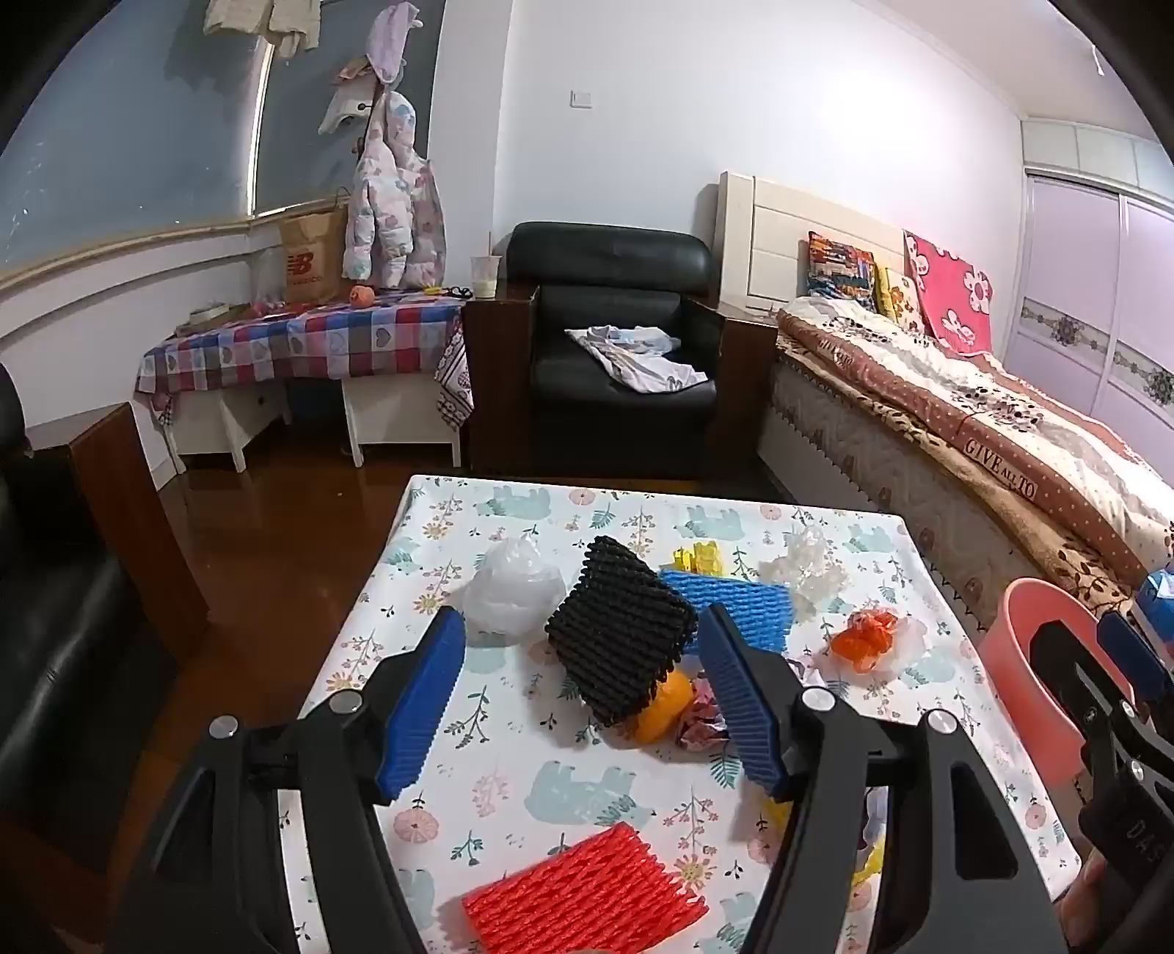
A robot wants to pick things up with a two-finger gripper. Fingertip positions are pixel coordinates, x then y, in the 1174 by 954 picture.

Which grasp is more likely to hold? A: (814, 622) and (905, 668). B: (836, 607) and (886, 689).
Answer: B

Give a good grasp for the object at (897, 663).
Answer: [[848, 602], [901, 682]]

